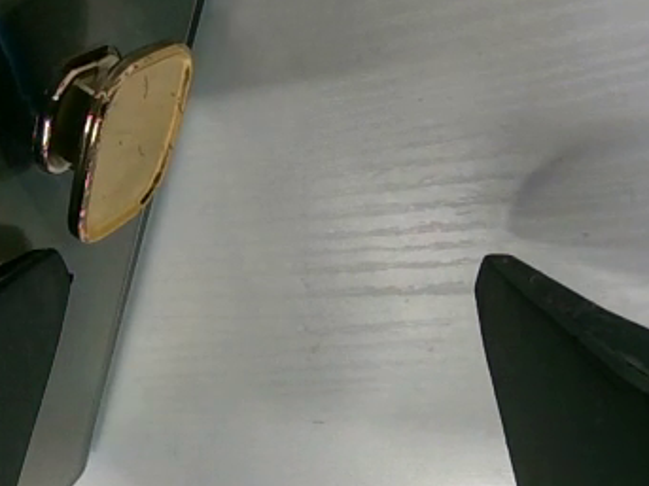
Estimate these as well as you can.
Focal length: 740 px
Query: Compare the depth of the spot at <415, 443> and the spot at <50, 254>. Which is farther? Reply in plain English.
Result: That's the spot at <415, 443>.
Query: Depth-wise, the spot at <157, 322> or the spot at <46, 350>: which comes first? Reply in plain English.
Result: The closer one is the spot at <46, 350>.
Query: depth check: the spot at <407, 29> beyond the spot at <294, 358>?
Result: No
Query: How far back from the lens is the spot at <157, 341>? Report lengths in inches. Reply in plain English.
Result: I'd estimate 8.6 inches.
